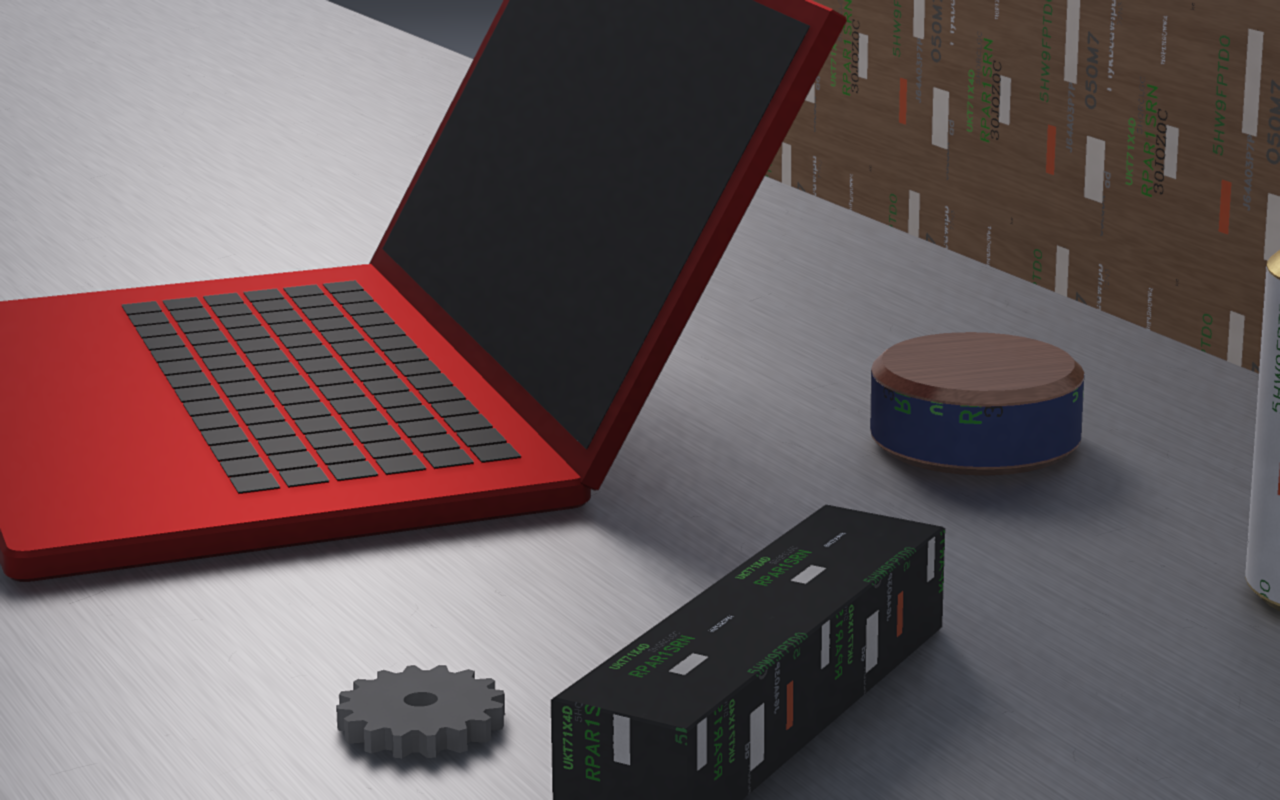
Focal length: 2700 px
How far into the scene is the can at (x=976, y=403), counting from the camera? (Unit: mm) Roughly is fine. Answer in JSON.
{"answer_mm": 1048}
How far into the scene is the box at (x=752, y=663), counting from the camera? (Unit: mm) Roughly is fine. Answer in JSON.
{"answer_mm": 802}
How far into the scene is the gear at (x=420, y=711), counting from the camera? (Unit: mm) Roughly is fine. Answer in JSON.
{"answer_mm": 842}
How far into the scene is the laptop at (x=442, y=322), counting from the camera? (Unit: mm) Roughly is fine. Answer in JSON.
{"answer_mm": 1206}
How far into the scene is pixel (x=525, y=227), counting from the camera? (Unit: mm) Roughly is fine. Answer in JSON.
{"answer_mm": 1166}
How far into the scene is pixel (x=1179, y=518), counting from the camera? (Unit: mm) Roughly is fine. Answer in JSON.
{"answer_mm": 1015}
